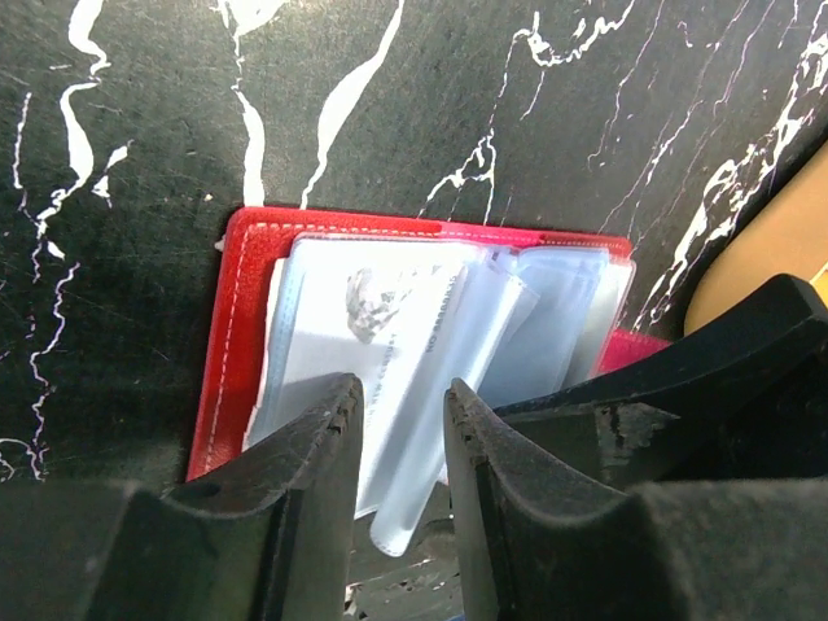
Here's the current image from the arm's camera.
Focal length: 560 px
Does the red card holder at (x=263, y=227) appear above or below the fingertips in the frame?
Above.
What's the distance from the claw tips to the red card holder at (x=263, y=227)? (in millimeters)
55 mm.
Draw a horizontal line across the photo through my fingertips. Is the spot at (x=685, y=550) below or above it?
Below.
